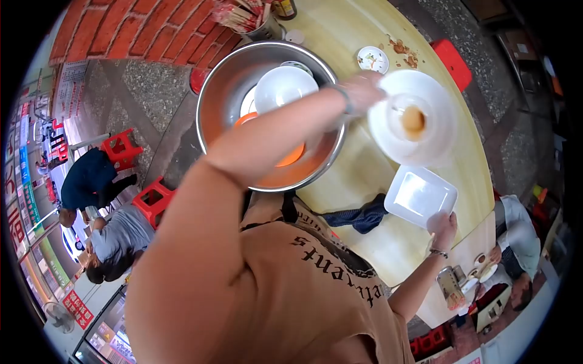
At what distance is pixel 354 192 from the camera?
581 mm

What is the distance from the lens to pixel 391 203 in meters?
0.398

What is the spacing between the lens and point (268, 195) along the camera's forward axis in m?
0.590

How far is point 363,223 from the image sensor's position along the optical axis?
0.594 meters

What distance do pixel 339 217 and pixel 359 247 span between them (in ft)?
0.628

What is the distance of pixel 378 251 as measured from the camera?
26.71 inches

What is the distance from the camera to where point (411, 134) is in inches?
11.40

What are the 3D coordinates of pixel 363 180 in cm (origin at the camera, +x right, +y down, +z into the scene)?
(22.8, -1.4, 55.5)

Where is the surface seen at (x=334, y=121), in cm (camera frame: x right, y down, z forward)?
(6.0, -8.9, 24.4)

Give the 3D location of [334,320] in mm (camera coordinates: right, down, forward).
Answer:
(44, 139, 150)

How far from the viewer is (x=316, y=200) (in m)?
0.618

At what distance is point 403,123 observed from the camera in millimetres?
288

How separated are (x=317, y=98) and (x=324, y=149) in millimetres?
250

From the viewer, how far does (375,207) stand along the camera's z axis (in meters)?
0.569
